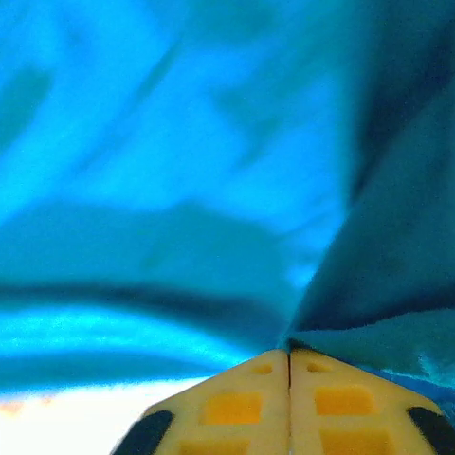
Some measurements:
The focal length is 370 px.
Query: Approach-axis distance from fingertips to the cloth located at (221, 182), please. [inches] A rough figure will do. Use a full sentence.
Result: The remaining forward travel before the fingers are even with the cloth located at (221, 182) is 3 in.
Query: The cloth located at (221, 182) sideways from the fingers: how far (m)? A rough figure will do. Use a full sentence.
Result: The lateral shift required before the jaws line up with the cloth located at (221, 182) is 0.03 m left.
